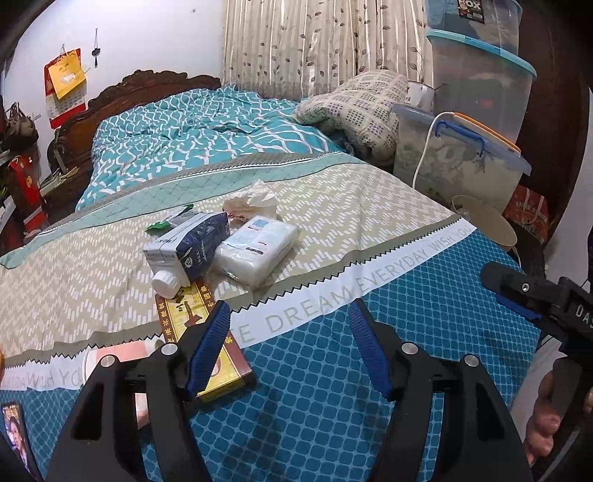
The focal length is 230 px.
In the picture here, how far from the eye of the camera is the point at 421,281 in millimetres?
258

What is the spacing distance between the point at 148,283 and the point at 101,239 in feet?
0.63

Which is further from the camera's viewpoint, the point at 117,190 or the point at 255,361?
the point at 117,190

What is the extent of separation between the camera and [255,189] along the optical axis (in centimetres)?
33.9

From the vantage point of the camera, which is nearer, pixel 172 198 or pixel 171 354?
pixel 171 354

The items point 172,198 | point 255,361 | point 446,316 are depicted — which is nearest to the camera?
point 255,361

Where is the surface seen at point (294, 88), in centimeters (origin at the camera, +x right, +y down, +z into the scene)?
(2.8, -123.2, 143.4)

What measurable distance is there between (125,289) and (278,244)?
0.21 meters

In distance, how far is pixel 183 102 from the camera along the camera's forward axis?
1.52 m

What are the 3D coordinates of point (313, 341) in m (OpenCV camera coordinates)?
(0.021, 0.086, 0.199)

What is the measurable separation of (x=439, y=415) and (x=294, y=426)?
0.439ft

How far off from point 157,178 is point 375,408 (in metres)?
0.59

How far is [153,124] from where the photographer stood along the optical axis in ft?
4.02

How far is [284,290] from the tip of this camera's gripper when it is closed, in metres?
0.12

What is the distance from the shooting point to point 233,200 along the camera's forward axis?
313mm

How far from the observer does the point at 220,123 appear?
40.09 inches

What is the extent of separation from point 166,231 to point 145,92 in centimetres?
202.8

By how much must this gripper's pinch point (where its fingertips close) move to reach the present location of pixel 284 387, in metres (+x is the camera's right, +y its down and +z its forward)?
(-0.005, 0.081, 0.035)

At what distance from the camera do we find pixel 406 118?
0.55m

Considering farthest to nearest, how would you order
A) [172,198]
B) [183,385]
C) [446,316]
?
[172,198] > [446,316] > [183,385]

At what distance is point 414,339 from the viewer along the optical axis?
0.20 m

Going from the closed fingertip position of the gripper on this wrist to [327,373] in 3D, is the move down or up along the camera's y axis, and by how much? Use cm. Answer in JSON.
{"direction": "down", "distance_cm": 7.3}

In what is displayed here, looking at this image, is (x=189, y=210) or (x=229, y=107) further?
(x=229, y=107)

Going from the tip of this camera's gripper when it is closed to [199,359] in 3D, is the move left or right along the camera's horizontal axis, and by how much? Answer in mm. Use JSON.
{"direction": "left", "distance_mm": 33}

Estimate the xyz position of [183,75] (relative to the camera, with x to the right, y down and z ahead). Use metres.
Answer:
(-1.038, -1.675, 1.534)

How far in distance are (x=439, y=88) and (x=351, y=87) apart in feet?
1.38

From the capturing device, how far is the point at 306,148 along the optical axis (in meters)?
0.69
